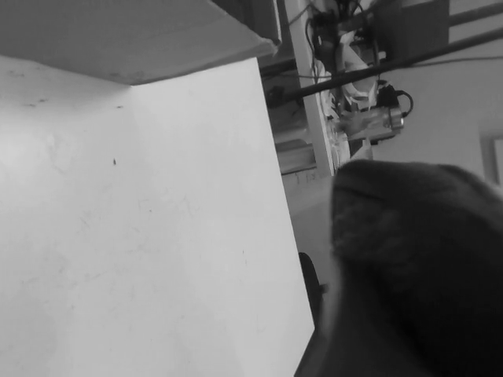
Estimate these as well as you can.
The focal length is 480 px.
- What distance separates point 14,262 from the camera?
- 10.0 inches.
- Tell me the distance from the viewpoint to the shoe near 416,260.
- 4.0 inches.
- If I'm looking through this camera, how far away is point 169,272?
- The camera is 15.5 inches from point 169,272.
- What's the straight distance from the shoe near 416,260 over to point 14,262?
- About 8.7 inches.
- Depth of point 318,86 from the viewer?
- I'd estimate 37.3 inches.
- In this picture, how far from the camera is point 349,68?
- Approximately 62.7 inches.
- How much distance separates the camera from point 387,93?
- The camera is 86.8 inches from point 387,93.
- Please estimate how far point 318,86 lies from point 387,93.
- roughly 54.2 inches
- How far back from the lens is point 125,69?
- Roughly 12.8 inches.
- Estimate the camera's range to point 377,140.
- 104.0 inches, roughly.
